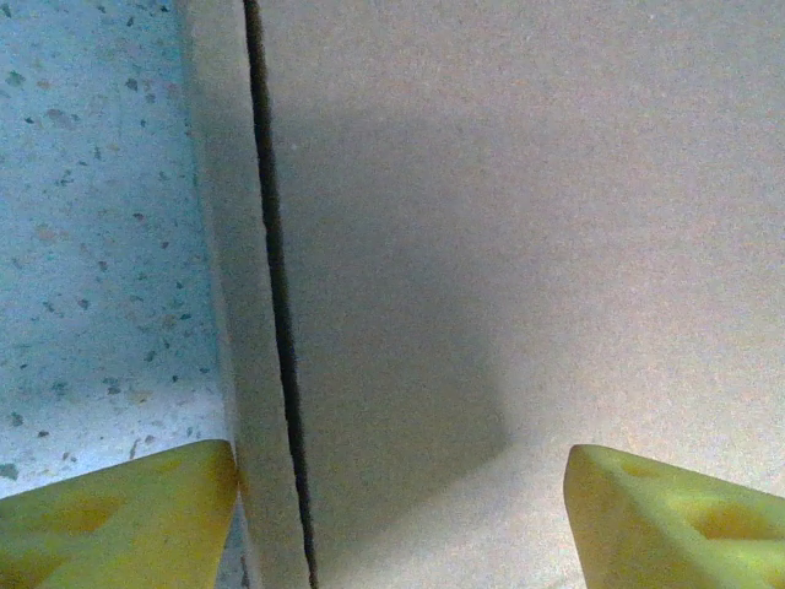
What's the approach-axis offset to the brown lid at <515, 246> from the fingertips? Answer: That'd be 83 millimeters.
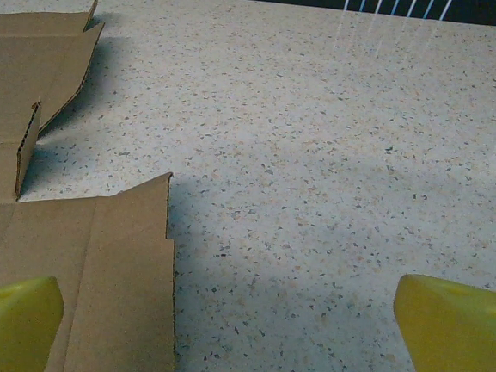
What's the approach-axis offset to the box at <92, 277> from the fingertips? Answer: That'd be 63 millimeters.
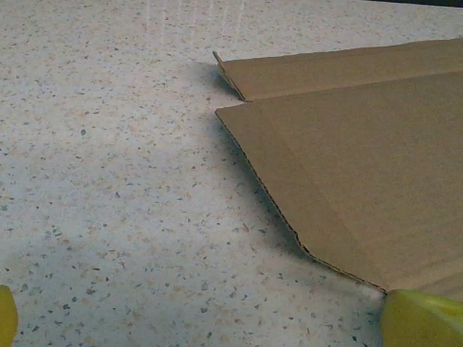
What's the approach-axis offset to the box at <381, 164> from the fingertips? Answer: That'd be 158 millimeters.
